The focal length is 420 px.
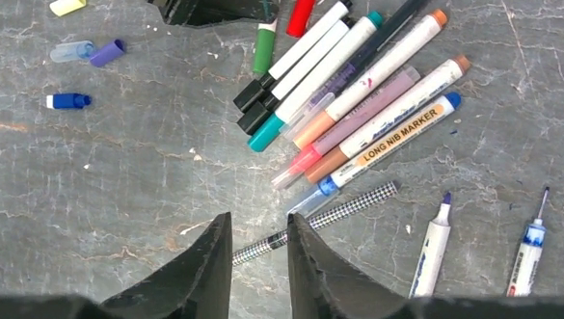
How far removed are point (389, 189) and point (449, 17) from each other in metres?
0.114

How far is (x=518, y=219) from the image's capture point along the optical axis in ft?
0.834

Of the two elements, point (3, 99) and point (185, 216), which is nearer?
point (185, 216)

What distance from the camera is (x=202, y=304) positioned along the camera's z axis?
0.251ft

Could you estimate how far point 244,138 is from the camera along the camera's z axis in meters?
0.310

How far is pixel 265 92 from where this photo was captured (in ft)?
0.970

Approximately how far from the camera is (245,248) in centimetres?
30.8

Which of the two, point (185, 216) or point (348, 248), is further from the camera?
point (185, 216)

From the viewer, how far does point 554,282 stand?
0.248m

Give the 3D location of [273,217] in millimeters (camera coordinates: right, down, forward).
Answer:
(-7, 42, 302)

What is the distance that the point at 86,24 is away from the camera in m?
0.357

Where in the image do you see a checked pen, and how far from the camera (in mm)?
(339, 210), 286 mm

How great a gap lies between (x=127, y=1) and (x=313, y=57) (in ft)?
0.561

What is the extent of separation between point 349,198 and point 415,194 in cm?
4.2

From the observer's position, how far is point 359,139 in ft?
0.895

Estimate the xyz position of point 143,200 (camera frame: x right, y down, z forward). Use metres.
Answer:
(-0.114, 0.034, 0.337)

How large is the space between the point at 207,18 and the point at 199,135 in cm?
10.1

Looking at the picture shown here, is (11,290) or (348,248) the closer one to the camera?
(348,248)
